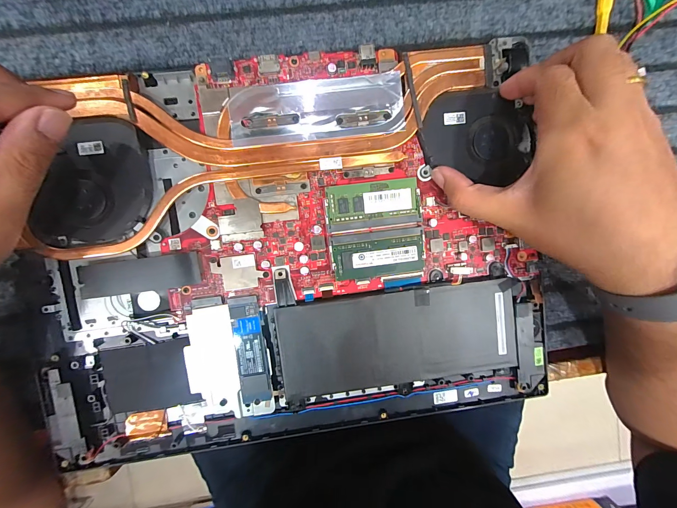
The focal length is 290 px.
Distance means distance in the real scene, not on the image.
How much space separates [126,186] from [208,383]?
157 mm

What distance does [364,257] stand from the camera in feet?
0.712

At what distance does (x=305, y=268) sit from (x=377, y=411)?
134mm

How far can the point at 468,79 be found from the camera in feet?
0.696

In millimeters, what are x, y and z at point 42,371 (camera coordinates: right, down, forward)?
(-215, 85, 208)

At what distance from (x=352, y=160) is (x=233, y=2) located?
0.152 meters

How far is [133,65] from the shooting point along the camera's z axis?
217mm

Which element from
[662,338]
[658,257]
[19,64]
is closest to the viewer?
[658,257]

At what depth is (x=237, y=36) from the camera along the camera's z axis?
8.71 inches

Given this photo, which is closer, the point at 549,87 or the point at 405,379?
the point at 549,87

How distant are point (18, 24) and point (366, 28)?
25.8 cm

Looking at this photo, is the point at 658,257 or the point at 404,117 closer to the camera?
the point at 658,257

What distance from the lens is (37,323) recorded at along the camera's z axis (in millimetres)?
213

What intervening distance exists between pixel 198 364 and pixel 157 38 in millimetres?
250

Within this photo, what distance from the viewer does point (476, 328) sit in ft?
0.741

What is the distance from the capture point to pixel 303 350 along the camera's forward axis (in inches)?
8.62

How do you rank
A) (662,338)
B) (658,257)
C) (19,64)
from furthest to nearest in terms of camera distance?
(19,64)
(662,338)
(658,257)

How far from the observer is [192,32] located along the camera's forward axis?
0.716 feet

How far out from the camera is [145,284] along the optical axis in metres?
0.216

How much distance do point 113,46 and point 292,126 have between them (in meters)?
0.150

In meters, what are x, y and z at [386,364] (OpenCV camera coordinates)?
(0.038, 0.087, 0.225)

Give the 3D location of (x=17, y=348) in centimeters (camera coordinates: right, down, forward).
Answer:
(-24.3, 7.2, 21.7)
